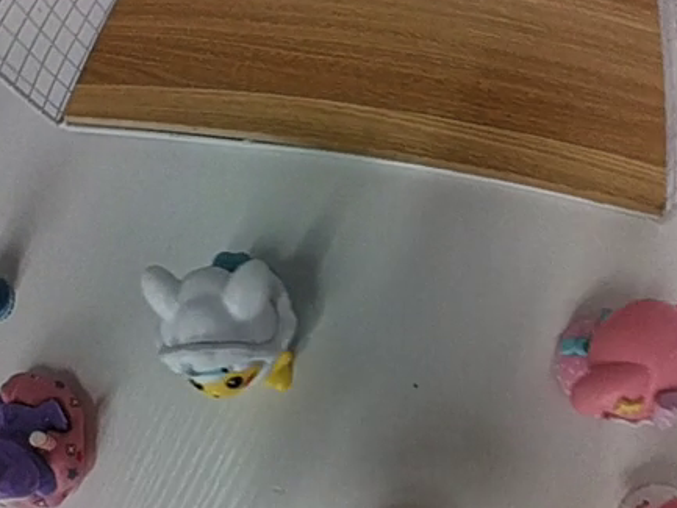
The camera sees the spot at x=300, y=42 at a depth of 0.239 meters.
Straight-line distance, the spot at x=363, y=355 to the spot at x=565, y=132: 0.127 meters.
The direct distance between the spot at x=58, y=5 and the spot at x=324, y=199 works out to 0.232 meters.
